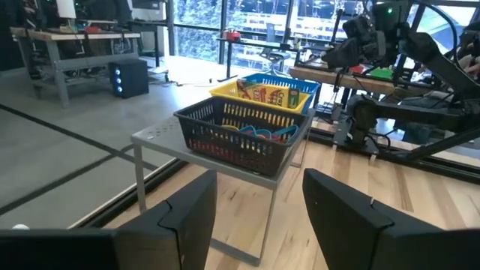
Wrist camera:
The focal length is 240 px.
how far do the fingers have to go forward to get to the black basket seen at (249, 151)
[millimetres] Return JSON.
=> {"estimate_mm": 165}
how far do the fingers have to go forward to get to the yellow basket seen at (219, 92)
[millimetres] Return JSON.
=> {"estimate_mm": 338}
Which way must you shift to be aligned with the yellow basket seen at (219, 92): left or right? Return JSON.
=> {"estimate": "left"}
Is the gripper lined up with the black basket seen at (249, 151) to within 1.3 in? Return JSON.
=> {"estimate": false}
